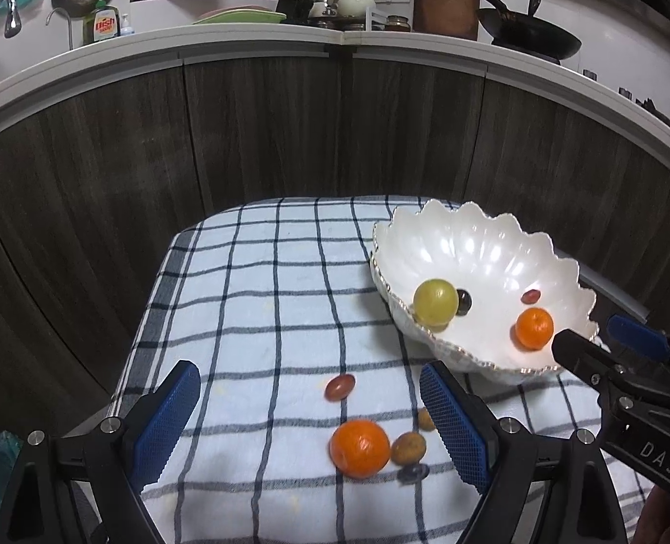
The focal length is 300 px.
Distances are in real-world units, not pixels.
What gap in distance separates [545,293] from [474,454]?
0.354 metres

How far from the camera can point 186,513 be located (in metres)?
0.140

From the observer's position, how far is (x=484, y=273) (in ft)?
1.236

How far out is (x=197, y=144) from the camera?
48.6 cm

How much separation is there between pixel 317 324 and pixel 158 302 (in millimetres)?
185

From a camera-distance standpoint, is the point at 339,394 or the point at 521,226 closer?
the point at 339,394

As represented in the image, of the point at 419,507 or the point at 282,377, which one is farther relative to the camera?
the point at 282,377

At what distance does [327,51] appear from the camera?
612mm

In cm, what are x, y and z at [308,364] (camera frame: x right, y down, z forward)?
(-2.4, 8.5, 26.5)

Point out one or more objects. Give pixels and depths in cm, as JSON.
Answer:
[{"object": "red tomato", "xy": [340, 387], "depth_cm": 23.7}]

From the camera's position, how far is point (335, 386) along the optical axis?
23.7cm

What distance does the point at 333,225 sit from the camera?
453 millimetres

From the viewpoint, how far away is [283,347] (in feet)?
0.911

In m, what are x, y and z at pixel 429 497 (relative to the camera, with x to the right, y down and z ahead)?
(0.075, 0.167, 0.170)

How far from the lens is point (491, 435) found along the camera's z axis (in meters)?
0.066

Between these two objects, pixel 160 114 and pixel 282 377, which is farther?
pixel 160 114

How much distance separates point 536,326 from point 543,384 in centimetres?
6.4

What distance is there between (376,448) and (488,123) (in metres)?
0.638
